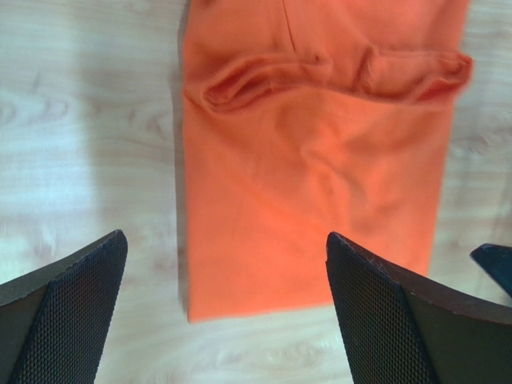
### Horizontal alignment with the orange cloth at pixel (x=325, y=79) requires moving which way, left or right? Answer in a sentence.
The side of the gripper that the orange cloth at pixel (x=325, y=79) is on is the right.

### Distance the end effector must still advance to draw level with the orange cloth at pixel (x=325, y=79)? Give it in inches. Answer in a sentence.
The gripper's remaining advance to be level with the orange cloth at pixel (x=325, y=79) is 5.7 in.

